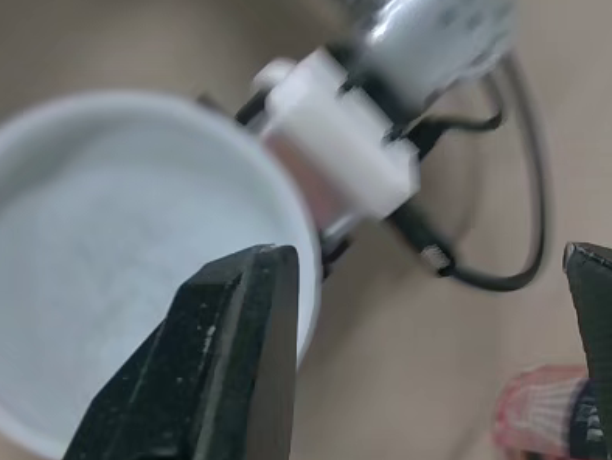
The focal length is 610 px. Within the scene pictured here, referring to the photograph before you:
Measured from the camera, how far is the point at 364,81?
22.0 centimetres

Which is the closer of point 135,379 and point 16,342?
point 135,379

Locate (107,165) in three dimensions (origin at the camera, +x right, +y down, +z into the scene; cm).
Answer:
(-4.1, -1.4, 13.0)

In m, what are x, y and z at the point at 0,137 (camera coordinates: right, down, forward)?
(-0.057, -0.017, 0.119)

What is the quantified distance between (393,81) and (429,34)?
2.2 centimetres

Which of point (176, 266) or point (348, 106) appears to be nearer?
point (176, 266)

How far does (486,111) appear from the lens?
310 millimetres

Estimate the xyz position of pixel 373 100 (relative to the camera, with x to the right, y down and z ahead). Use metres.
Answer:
(0.025, -0.048, 0.222)

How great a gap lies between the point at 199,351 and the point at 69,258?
0.072 m

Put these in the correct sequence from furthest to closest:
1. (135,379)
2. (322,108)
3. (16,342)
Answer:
1. (322,108)
2. (16,342)
3. (135,379)

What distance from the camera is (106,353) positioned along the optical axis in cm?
12.9

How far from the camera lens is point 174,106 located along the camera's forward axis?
125 mm

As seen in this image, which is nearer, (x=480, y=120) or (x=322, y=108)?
(x=322, y=108)

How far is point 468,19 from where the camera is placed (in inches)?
8.58

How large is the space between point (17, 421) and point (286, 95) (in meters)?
0.098

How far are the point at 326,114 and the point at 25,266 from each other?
0.082 m

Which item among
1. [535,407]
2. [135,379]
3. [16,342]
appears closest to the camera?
[135,379]

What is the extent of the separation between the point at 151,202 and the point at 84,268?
0.019 meters

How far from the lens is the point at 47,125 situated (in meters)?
0.120

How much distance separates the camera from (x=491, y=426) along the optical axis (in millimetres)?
289

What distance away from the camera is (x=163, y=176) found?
13.3 cm

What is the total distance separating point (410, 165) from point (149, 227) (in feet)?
0.257

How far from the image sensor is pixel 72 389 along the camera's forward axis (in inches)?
4.88
